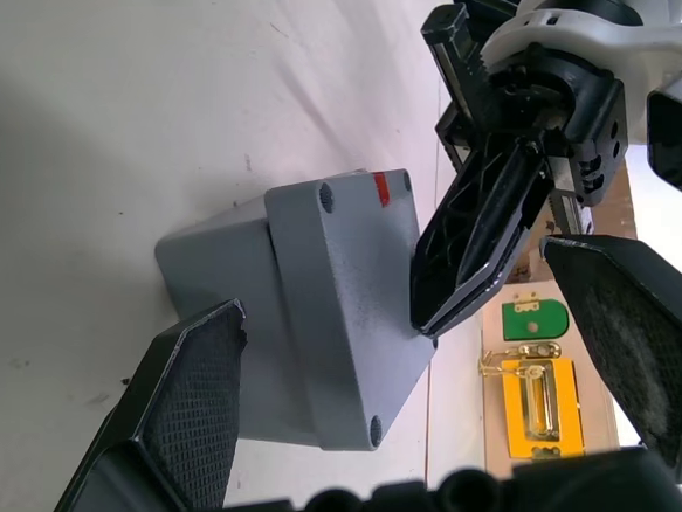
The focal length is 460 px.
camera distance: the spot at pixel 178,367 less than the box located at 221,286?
Yes
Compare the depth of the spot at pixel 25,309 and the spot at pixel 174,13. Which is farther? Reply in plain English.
The spot at pixel 174,13, I'd say.
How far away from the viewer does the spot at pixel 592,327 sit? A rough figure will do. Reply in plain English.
Estimated at 8 cm.
